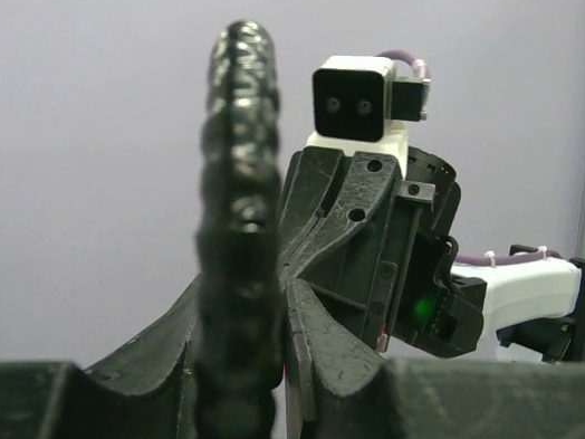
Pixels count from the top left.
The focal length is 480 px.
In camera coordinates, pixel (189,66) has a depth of 27.4 in.
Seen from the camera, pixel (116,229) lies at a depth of 30.1 in.
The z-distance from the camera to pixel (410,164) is 13.0 in.
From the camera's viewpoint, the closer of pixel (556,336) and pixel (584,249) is pixel (556,336).
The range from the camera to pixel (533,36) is 26.0 in.
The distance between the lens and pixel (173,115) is 28.1 in.
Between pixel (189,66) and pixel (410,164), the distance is 18.5 in.
